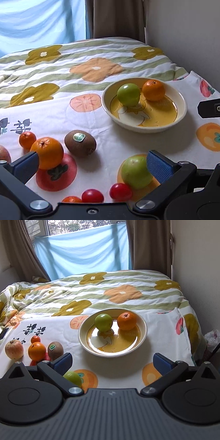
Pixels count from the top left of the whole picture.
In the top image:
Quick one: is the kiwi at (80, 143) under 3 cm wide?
nope
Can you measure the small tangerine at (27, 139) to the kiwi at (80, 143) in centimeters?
11.2
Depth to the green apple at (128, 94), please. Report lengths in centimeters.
40.3
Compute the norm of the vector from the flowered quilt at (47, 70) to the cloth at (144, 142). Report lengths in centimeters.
84.4
